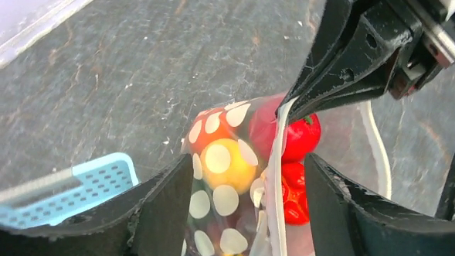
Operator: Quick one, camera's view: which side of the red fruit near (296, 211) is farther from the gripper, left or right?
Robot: Right.
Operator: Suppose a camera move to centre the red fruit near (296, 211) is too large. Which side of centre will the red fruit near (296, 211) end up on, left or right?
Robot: Left.
